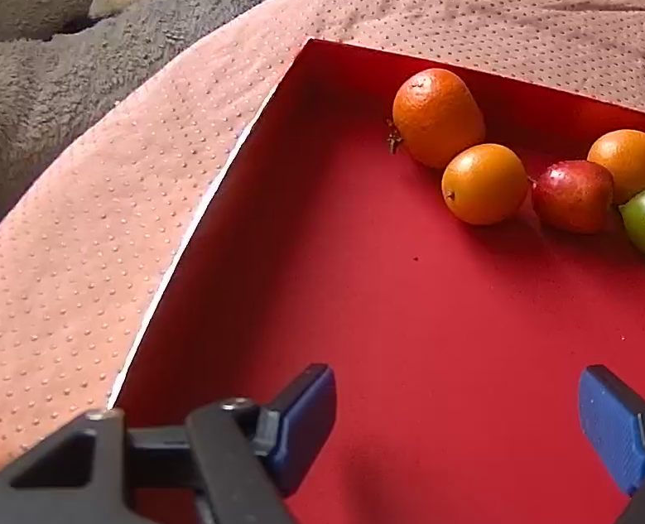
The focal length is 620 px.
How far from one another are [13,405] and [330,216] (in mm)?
137

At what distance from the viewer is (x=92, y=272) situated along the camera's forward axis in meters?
0.229

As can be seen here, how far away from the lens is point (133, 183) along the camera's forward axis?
0.261 meters

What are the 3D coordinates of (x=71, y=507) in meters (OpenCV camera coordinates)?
(-0.034, 0.032, 0.072)

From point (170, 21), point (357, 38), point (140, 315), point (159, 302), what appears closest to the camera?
point (159, 302)

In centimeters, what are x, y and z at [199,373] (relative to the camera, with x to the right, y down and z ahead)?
(-3.9, 3.4, 18.7)

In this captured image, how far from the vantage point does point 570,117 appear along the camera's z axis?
24.7 centimetres

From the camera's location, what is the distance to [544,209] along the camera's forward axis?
0.226 metres

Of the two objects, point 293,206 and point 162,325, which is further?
point 293,206

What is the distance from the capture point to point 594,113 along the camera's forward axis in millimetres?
243

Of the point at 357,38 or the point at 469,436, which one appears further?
the point at 357,38

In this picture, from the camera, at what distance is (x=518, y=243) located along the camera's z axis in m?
0.228

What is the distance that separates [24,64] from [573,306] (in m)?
0.670

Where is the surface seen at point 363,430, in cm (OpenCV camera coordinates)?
(1.1, 5.1, 18.1)

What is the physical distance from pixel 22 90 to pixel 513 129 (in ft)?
1.890

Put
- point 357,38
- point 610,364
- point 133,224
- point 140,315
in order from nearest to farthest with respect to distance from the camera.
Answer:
point 610,364
point 140,315
point 133,224
point 357,38

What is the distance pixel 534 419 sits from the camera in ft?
0.602

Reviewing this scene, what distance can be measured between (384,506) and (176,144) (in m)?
0.187

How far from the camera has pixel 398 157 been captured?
25.4cm

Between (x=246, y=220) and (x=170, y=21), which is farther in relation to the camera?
(x=170, y=21)

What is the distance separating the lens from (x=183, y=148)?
0.907ft

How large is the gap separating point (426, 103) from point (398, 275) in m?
0.067
